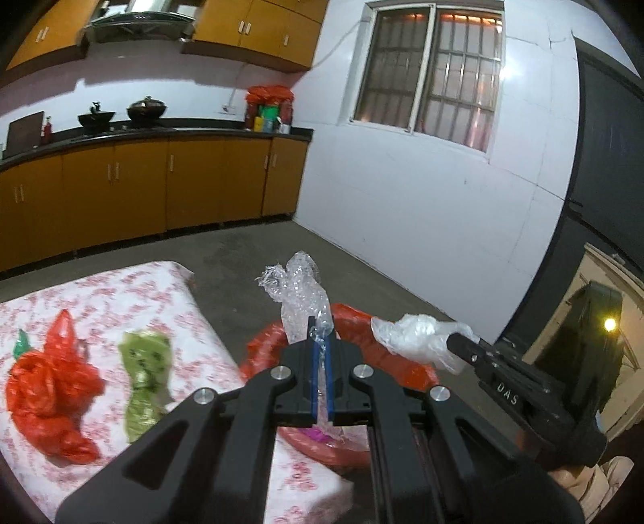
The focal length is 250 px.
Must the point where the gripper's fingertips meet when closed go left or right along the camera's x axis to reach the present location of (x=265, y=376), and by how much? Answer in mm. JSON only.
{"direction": "left", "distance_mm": 19}

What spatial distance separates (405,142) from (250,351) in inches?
59.69

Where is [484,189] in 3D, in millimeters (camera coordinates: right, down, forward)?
(892, -405, 1089)

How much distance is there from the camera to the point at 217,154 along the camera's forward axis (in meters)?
1.490

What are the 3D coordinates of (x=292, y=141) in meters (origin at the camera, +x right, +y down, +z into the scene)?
(-0.228, -0.998, 1.847)

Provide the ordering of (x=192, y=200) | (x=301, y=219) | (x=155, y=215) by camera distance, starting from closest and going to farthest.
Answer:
(x=155, y=215), (x=192, y=200), (x=301, y=219)

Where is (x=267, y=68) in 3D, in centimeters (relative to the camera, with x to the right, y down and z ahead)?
(-51.2, -187.2, 179.4)

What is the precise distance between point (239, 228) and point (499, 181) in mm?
1856

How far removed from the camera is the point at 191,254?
56.54 inches

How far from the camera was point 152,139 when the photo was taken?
3.669 ft

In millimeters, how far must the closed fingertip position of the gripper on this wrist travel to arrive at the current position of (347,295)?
1294

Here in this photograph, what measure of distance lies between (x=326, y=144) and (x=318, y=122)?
0.753 ft

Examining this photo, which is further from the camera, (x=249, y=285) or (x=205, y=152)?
(x=205, y=152)

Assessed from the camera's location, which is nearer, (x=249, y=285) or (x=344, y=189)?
(x=249, y=285)

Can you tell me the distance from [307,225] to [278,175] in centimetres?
51.7

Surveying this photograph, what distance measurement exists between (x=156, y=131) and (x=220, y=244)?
91.1 cm

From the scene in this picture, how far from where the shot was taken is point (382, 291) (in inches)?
59.90

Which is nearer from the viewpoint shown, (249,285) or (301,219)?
(249,285)

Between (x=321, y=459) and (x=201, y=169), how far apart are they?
1723 millimetres

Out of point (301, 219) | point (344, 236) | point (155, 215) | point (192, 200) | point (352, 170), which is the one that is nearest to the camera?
point (155, 215)

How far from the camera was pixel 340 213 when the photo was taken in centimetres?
188.8

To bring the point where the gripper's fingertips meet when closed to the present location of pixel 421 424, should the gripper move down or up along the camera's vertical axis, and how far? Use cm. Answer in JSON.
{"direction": "down", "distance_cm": 1.8}

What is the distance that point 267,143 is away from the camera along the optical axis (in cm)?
170.9

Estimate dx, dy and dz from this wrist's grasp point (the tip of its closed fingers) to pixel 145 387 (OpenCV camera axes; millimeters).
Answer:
(-190, 100, 63)

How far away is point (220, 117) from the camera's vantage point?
180.1 centimetres

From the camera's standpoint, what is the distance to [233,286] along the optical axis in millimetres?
1268

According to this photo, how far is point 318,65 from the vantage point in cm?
168.4
